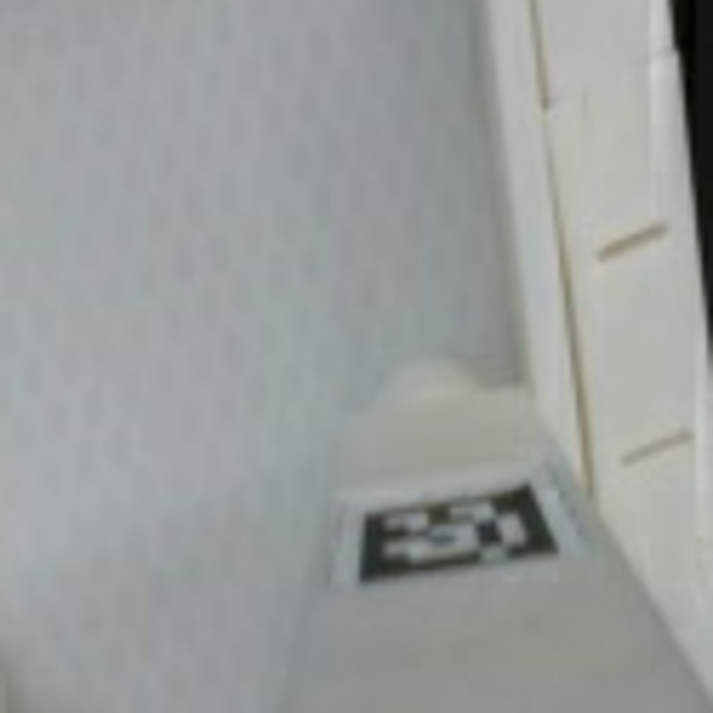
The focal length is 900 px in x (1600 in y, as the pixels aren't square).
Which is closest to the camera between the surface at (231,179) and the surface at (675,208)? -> the surface at (675,208)
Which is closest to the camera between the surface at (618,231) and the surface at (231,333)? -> the surface at (618,231)
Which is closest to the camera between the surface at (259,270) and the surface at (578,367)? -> the surface at (578,367)
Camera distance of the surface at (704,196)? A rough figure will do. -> approx. 170 mm
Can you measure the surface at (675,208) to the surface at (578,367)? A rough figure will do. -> approx. 21 mm
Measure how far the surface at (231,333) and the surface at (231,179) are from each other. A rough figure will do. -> approx. 17 mm
